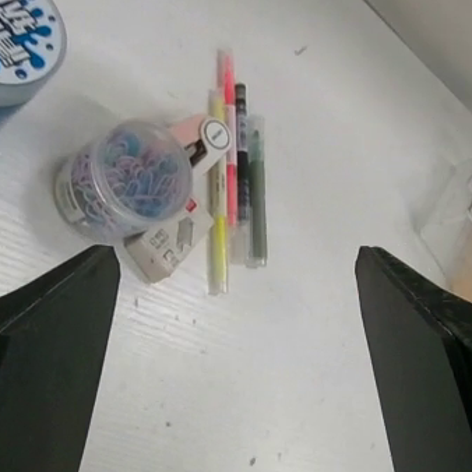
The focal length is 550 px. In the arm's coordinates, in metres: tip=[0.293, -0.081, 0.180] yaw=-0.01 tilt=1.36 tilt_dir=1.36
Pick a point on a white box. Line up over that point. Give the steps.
White box: pixel (166, 247)
Going straight down, the gripper lands at: (6, 331)
Offset right in the image: about 0.080 m
Offset up in the image: about 0.056 m
Image right, in the arm's axes = (cos(yaw), sin(yaw)) = (cos(-0.01), sin(-0.01)) = (1.000, -0.010)
Image up, in the arm's axes = (-sin(yaw), cos(yaw)) = (0.010, 1.000)
Move = offset right * image right + offset up * image up = 0.080 * (1.000, -0.010) + 0.056 * (0.010, 1.000) = (0.081, 0.055) m
Target = tip + move = (0.293, -0.081) + (0.081, 0.055) = (0.374, -0.026) m
Distance to move = sqrt(0.081^2 + 0.055^2) = 0.098 m
Lined up to begin with (within 0.02 m)? 0.098 >= 0.02, so no
